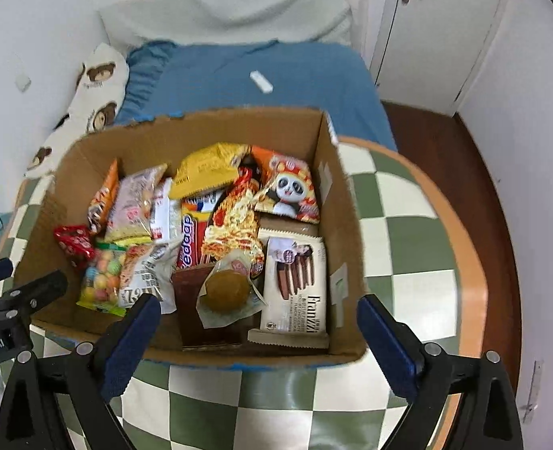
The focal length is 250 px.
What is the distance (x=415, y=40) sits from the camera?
1.024 metres

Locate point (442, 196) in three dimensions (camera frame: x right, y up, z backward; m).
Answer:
(0.245, 0.041, -0.304)

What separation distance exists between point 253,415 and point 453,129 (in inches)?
83.66

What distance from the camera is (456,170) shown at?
1.304 m

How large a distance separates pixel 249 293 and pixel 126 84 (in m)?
1.225

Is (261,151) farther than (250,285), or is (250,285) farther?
(261,151)

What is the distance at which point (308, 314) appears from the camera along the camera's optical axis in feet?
0.696

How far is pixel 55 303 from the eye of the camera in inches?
7.60

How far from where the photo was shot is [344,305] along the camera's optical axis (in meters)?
0.187

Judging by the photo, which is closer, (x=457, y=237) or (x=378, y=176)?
(x=457, y=237)

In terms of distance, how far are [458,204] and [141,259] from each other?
62.57 inches

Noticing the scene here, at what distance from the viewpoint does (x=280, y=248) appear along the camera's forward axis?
236 mm

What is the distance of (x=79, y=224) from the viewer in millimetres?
253

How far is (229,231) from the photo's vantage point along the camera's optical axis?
0.246m

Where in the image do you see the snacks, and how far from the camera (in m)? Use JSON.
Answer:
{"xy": [219, 235], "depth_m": 0.245}

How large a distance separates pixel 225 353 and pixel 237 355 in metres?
0.013

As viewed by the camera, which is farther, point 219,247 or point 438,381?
point 219,247

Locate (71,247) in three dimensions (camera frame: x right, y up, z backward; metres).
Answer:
(-0.237, -0.027, -0.216)
